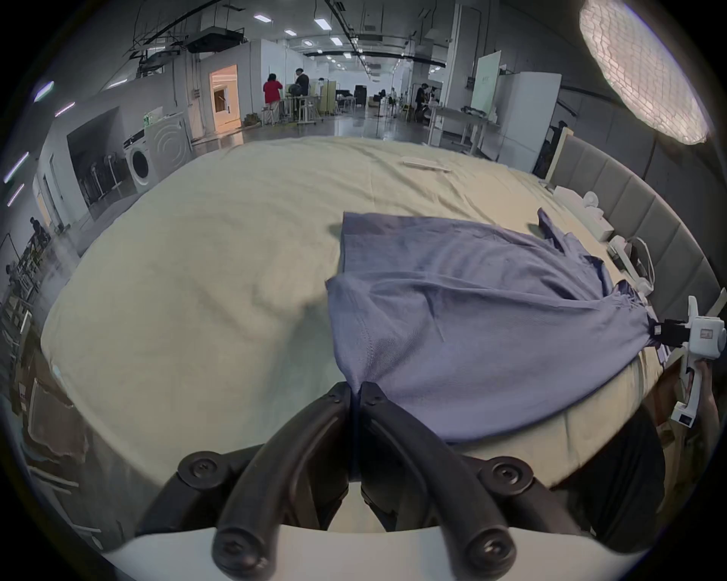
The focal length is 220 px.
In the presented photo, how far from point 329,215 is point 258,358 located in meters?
0.245

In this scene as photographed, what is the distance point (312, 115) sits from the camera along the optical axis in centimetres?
417.9

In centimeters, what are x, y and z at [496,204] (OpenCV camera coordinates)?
(33.4, -22.0, 44.5)

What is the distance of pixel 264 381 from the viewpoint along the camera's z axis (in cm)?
16.0

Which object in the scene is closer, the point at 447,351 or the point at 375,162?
the point at 447,351

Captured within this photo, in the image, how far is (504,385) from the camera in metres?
0.148

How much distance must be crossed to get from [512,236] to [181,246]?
1.821 feet

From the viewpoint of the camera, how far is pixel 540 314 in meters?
0.198

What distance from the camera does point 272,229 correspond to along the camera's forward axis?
0.974 ft

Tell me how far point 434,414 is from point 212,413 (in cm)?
18.0

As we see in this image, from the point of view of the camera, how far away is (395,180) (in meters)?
0.449

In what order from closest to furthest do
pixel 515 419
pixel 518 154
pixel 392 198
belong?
pixel 515 419 < pixel 392 198 < pixel 518 154

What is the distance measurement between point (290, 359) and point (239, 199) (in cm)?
36.8

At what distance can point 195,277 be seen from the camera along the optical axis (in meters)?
0.227

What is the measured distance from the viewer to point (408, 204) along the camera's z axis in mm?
371

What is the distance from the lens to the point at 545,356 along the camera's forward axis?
163 millimetres

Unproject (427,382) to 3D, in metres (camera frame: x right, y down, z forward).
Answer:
(0.048, 0.069, 0.149)

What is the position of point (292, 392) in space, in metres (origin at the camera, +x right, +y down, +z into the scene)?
(-0.058, 0.082, 0.156)

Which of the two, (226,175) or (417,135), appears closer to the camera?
(226,175)

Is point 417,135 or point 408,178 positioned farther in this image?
point 417,135

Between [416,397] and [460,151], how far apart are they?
417.8 cm

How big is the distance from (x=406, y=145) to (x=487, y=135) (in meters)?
3.869

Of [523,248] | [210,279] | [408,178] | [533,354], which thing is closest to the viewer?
[533,354]
